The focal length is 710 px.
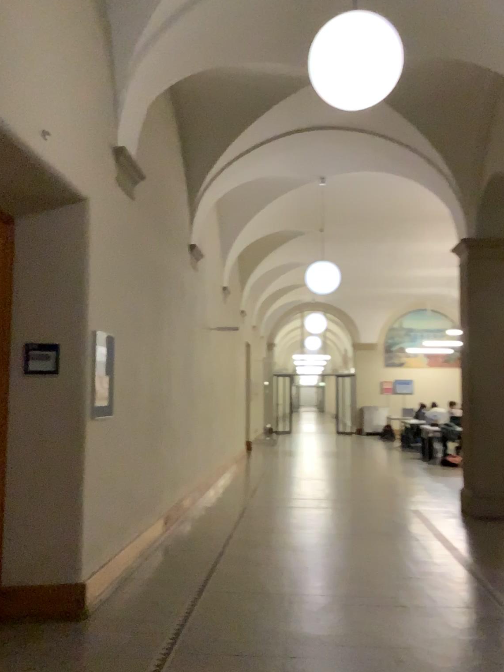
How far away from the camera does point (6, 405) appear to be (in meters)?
4.51

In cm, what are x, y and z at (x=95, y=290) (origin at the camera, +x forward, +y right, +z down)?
(487, -107, -31)

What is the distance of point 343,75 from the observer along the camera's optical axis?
12.0 feet

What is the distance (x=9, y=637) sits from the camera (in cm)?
402

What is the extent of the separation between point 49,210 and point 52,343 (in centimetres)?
87

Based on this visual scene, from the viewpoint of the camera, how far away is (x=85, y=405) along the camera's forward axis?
15.2 feet

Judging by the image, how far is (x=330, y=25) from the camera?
3587 millimetres

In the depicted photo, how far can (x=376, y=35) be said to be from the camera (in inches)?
143

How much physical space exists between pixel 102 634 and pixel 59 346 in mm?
1765

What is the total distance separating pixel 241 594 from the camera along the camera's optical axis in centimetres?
475

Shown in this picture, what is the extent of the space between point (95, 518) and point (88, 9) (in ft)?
11.5

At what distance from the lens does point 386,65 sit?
3.73 metres

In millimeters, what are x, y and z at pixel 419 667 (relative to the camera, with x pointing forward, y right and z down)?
(3591, 847, 1673)

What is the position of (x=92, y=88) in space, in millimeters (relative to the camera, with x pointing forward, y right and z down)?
(4918, -1108, -1717)

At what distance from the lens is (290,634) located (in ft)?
13.3
